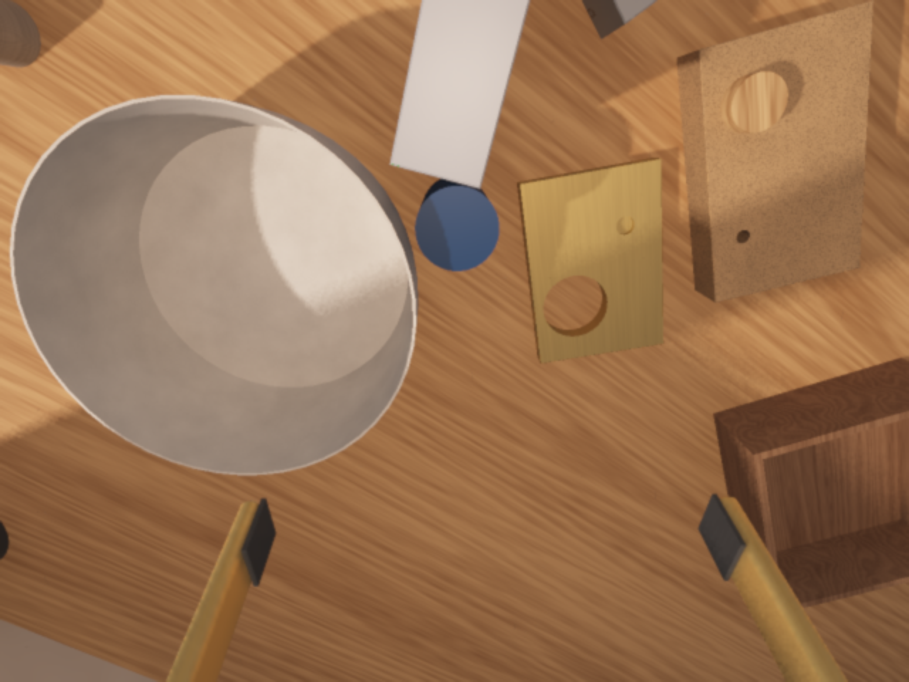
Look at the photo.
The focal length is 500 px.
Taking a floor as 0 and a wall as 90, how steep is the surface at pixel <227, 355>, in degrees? 0 degrees
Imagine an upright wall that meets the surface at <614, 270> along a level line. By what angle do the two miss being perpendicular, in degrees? 0 degrees
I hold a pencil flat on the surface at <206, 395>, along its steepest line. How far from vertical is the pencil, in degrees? 8 degrees
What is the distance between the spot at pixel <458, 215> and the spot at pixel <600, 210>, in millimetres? 119 mm
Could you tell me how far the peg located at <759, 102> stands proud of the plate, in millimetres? 13 mm
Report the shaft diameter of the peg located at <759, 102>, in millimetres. 32 mm
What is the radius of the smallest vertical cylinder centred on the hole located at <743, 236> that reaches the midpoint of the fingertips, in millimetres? 185 mm
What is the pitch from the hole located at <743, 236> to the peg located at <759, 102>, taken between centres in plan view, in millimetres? 80 mm
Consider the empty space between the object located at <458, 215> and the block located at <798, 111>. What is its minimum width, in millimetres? 136 mm
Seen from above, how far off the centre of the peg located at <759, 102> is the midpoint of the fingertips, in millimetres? 197 mm
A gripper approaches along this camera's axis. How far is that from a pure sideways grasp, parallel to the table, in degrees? 68 degrees
